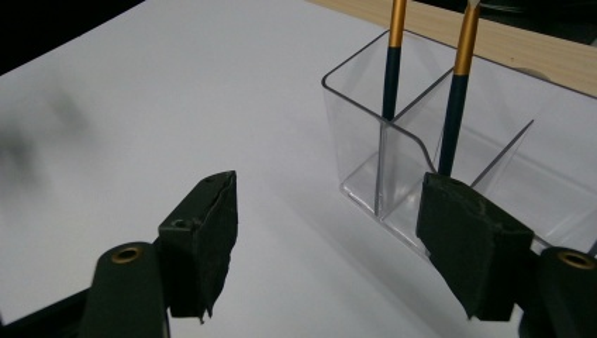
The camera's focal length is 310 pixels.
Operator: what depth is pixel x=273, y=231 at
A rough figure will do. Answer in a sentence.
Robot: Relative to the camera, pixel x=273, y=231 sits at a depth of 22 cm.
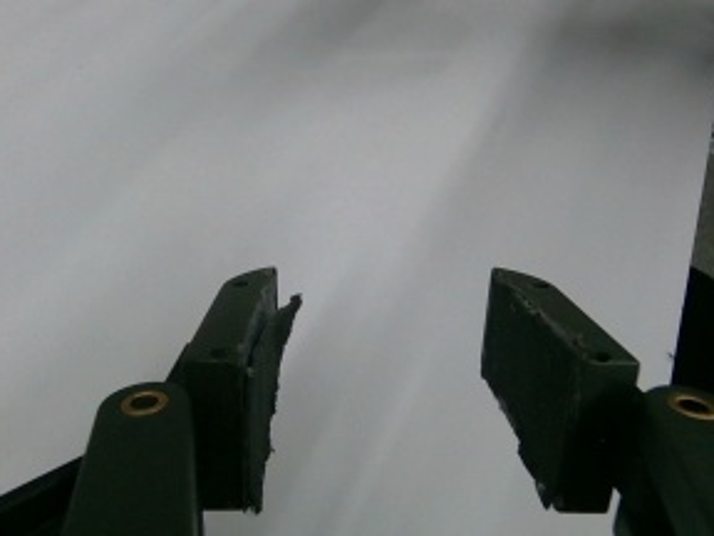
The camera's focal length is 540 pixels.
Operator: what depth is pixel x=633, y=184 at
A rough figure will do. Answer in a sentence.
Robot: Relative to the camera, pixel x=633, y=184 sits at a depth of 27 cm.
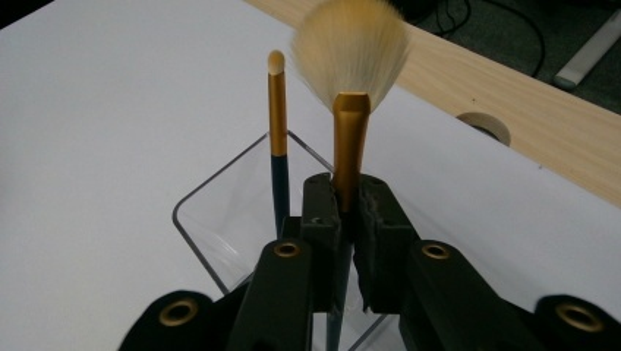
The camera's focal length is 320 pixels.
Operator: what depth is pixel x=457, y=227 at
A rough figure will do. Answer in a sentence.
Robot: Relative to the camera, pixel x=457, y=227 sits at a depth of 21 cm.
